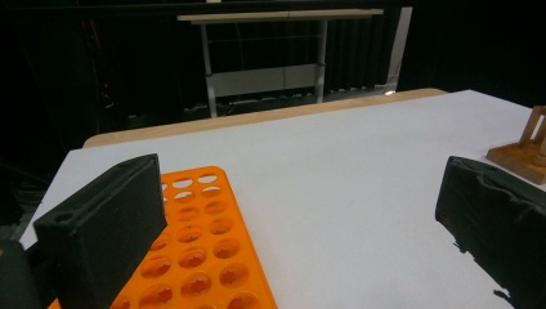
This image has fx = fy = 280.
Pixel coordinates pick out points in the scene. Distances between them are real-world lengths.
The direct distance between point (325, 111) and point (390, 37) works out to 231.5cm.
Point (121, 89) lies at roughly 188.9cm from the camera.
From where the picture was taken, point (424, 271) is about 22.6cm away.
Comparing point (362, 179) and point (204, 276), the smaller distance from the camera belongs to point (204, 276).
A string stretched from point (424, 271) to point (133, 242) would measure 23.3cm.
